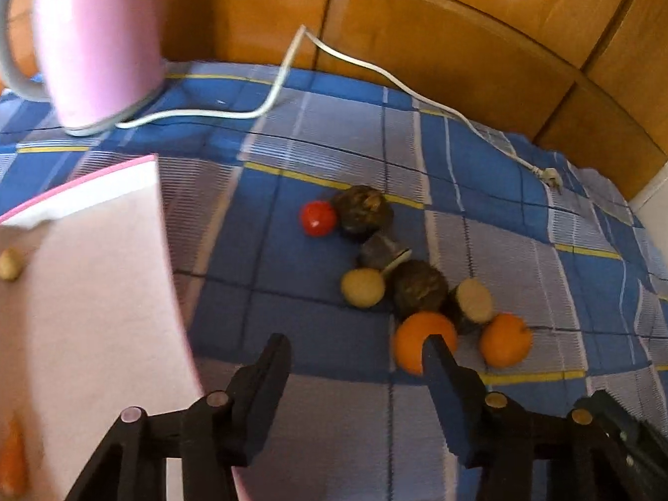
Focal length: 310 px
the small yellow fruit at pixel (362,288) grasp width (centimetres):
2.9
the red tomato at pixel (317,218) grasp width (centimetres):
2.6
